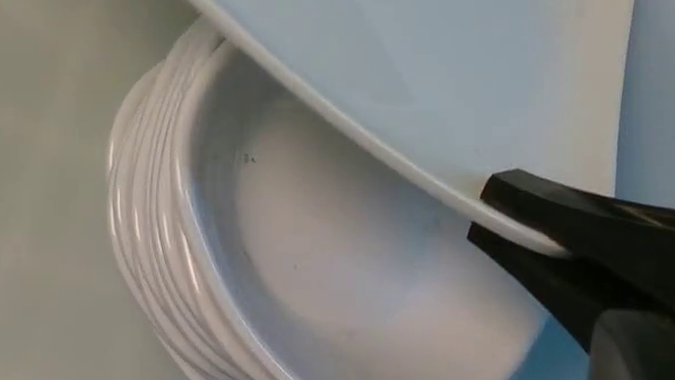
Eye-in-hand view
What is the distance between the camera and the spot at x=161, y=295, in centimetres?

~28 centimetres

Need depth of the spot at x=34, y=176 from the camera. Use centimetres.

~33 centimetres

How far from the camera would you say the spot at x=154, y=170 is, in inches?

~11 inches

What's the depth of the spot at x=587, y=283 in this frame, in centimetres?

~24 centimetres

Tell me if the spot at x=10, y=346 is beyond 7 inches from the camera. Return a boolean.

true

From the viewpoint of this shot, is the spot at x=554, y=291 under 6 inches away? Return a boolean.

false

